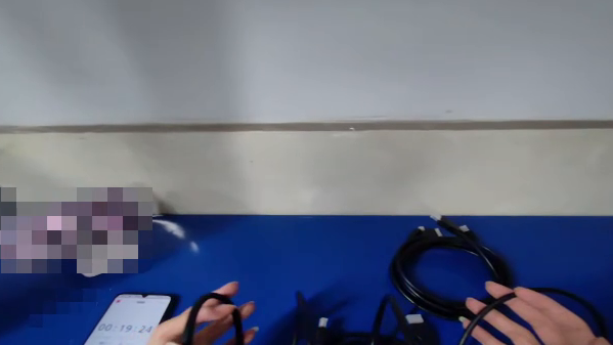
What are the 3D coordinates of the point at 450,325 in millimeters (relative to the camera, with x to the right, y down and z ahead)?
(156, 217, 309)

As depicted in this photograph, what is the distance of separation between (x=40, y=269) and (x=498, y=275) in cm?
55.0

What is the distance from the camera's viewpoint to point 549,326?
0.230 meters

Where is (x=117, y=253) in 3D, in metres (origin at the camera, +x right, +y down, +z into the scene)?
(-0.250, 0.143, 0.412)

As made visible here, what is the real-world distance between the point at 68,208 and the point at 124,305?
0.173 metres

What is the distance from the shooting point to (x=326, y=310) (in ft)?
1.101

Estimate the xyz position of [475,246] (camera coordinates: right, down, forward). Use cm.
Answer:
(20.9, 12.2, 37.7)

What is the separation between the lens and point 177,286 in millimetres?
389

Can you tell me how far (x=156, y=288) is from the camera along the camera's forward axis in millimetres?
380

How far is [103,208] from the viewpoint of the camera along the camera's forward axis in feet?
1.374

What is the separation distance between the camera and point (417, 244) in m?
0.395

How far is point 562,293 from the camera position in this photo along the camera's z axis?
229 millimetres

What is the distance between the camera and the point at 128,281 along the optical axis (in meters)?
0.395

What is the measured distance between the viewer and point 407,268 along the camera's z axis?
37.4 centimetres
